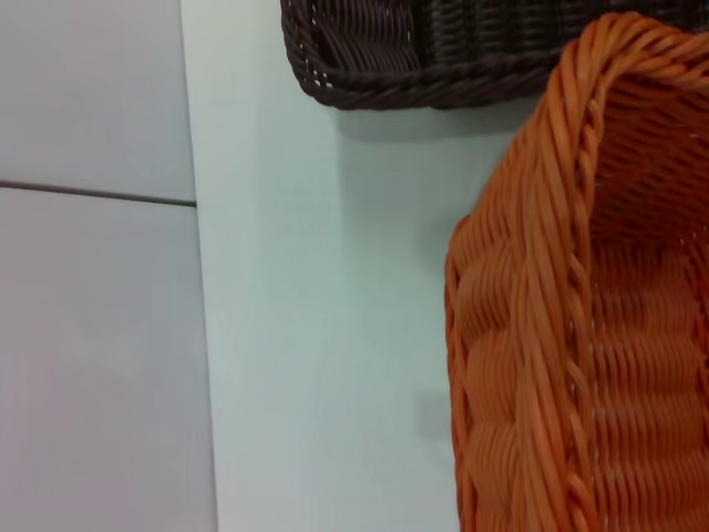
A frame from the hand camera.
what depth is the spot at pixel (359, 372) at
No need to be exact. Use a full sentence.
The depth at the spot at pixel (359, 372) is 43cm.
Less than 70cm from the camera: is that where the spot at pixel (321, 499) is? Answer yes or no.
yes
Tell me the distance between the spot at pixel (359, 372) and the spot at pixel (321, 499). No need to be exact. Use a full sentence.
The vector from the spot at pixel (359, 372) to the spot at pixel (321, 499) has a length of 9cm.
the depth at the spot at pixel (275, 268)? No need to be exact. Use a full sentence.
The spot at pixel (275, 268) sits 47cm from the camera.
distance from the spot at pixel (135, 87) to the spot at pixel (104, 488)? No need to be exact. Use a full sentence.
The Euclidean distance from the spot at pixel (135, 87) to the spot at pixel (104, 488) measures 26cm.
